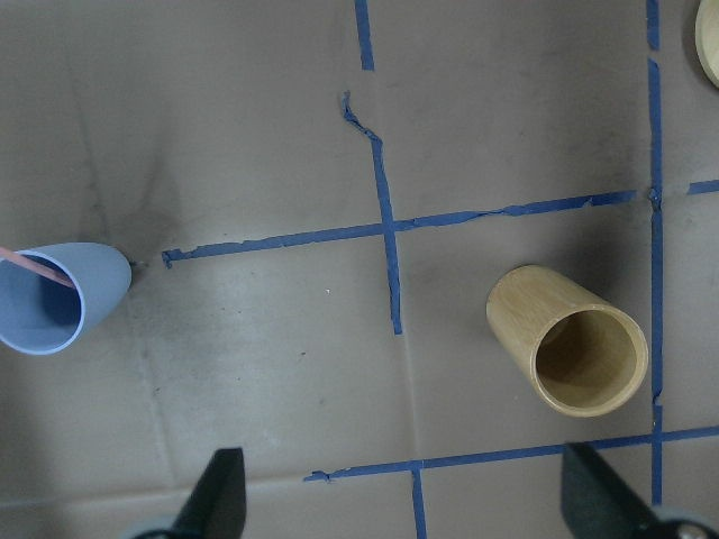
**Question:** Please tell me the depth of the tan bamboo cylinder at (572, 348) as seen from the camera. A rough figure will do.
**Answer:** I'd estimate 447 mm.

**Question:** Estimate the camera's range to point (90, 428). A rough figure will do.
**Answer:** Maybe 509 mm.

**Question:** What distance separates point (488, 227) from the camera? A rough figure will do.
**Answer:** The camera is 461 mm from point (488, 227).

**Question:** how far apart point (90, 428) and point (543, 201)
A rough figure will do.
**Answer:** ~481 mm

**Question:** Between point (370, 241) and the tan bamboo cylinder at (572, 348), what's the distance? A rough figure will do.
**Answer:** Best guess: 198 mm.

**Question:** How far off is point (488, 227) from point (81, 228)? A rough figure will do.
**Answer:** Somewhere around 365 mm.

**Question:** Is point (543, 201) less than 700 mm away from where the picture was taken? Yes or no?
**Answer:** yes

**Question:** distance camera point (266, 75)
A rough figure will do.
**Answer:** Point (266, 75) sits about 436 mm away.

